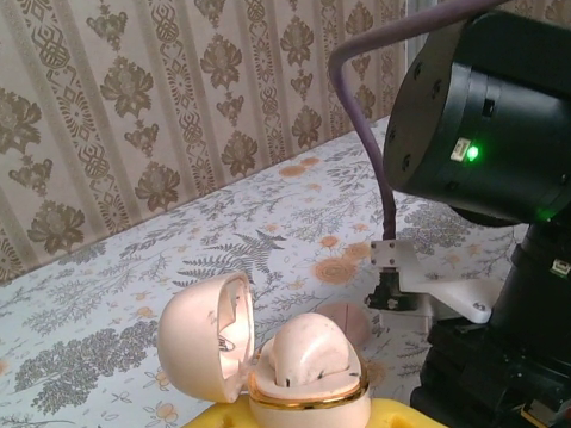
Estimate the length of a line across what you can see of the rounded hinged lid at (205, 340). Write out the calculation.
Actual span ≈ 2.1 cm
Edge pixels: (203, 282), (208, 400)
Apparent span = √((208 - 203)² + (400 - 282)²) = 118 px
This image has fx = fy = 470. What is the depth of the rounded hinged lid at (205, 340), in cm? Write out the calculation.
Distance from the camera = focal length · actual span / apparent span = 470 · 2.1 / 118 = 8.4 cm
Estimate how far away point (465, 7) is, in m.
0.151
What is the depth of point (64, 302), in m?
0.485
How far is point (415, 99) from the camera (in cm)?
17.4
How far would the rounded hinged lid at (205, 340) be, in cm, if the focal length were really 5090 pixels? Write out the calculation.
Distance from the camera = focal length · actual span / apparent span = 5090 · 2.1 / 118 = 90.6 cm
